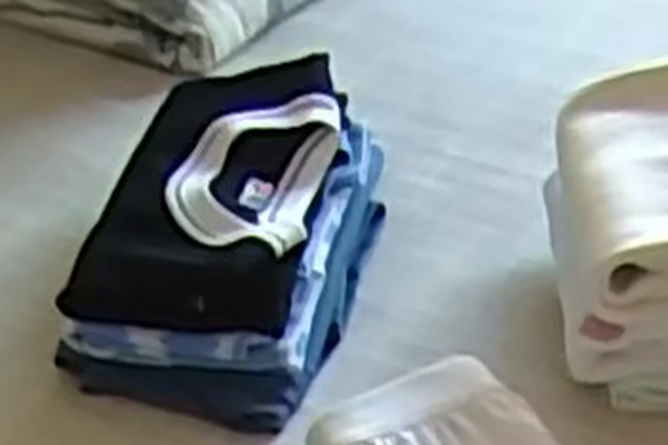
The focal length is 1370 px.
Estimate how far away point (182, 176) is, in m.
0.877
